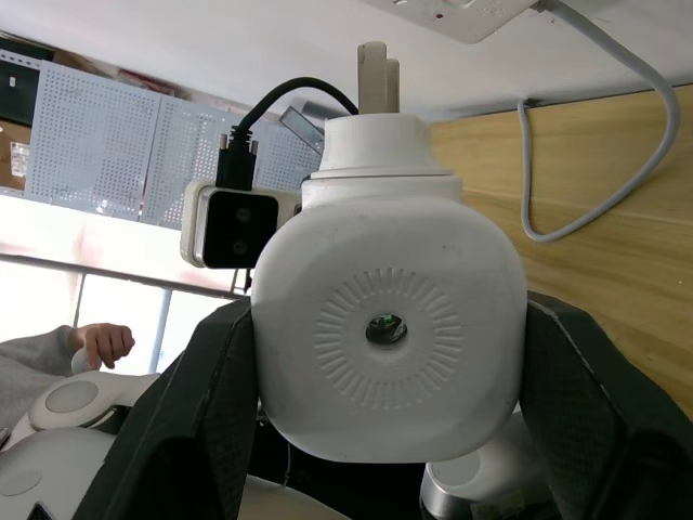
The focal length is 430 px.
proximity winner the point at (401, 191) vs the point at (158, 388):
The point at (158, 388)
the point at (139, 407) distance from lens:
0.063 meters
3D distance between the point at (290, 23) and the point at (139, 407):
0.501 meters
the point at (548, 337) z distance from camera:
0.079 meters
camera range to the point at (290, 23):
0.469 meters
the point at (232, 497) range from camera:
0.070 meters
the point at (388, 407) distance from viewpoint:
0.089 meters
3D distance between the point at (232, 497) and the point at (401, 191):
0.064 meters
